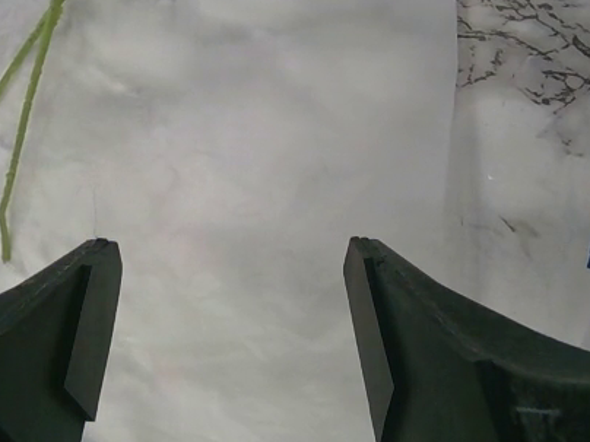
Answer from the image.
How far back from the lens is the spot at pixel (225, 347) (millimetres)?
321mm

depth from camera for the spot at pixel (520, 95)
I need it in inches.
8.1in

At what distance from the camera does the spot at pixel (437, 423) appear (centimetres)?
8.6cm

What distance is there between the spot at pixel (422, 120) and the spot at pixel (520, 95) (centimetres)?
3.7cm

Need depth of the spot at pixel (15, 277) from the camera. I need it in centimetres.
42.4cm

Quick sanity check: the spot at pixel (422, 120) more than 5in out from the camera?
Yes

